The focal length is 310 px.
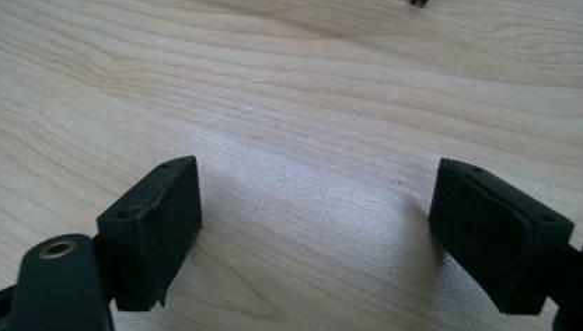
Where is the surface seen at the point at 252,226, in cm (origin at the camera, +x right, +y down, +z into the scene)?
(-1.3, 2.0, 10.1)

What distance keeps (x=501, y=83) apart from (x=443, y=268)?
87mm

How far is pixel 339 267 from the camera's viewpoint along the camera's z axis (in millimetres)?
96

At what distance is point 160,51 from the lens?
138 mm

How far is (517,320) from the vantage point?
81 mm

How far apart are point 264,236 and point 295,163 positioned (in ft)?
0.095

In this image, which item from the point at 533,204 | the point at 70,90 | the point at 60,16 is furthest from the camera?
the point at 60,16

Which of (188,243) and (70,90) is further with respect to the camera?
(70,90)

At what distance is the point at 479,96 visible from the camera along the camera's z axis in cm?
12.7

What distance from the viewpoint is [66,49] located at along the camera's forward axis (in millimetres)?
138

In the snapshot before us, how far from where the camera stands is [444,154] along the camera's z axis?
0.114 meters

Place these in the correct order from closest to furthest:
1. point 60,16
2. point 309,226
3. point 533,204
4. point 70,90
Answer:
point 533,204 < point 309,226 < point 70,90 < point 60,16

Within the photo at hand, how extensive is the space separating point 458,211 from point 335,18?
0.112m

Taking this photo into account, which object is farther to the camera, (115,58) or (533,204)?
(115,58)

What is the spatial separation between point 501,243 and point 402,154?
0.179ft

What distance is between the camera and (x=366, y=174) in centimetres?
11.0

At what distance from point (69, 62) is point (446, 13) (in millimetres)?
180

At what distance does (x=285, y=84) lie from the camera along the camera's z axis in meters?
0.129

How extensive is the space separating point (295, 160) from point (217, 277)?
0.156 feet

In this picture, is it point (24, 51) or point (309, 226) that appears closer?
point (309, 226)

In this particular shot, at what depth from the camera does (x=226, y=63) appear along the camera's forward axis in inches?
5.30

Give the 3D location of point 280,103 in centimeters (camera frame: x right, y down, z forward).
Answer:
(-0.4, -2.6, 12.5)

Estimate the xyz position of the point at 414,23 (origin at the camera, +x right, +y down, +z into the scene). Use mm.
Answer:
(60, -70, 148)
